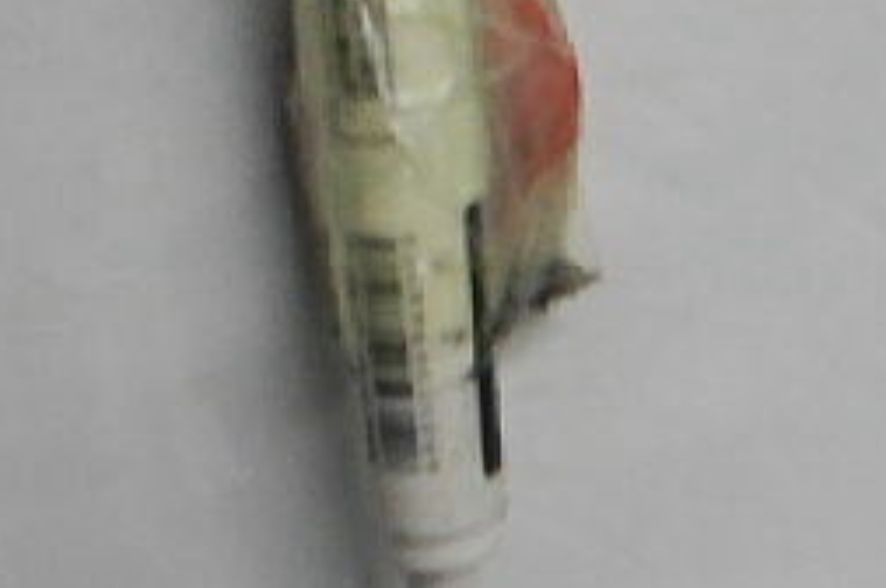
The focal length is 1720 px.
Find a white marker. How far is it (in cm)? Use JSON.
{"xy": [390, 113], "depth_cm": 16.1}
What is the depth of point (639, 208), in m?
0.193
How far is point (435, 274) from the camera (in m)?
0.169
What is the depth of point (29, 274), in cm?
18.0
